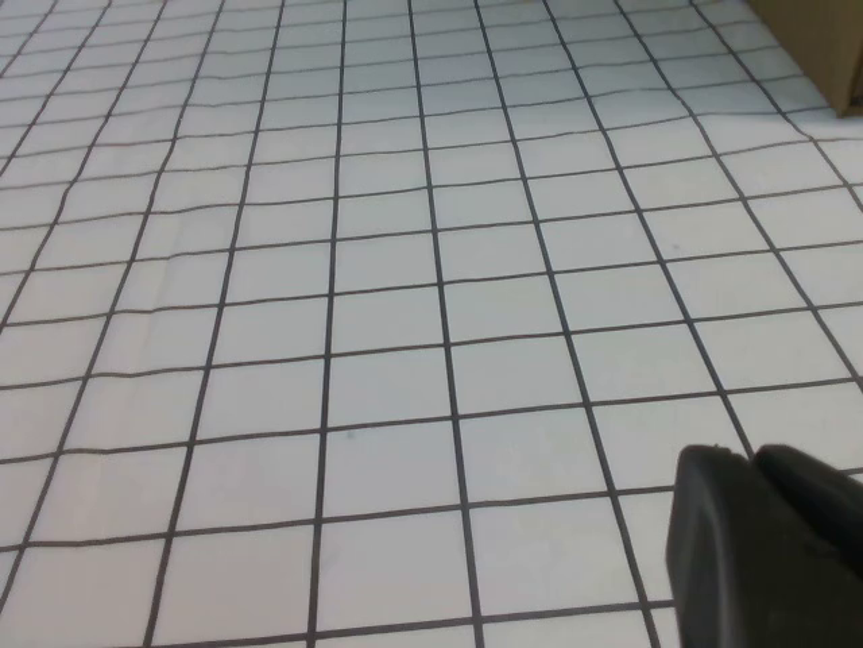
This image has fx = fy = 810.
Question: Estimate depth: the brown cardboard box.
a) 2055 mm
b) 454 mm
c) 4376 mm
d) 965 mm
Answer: b

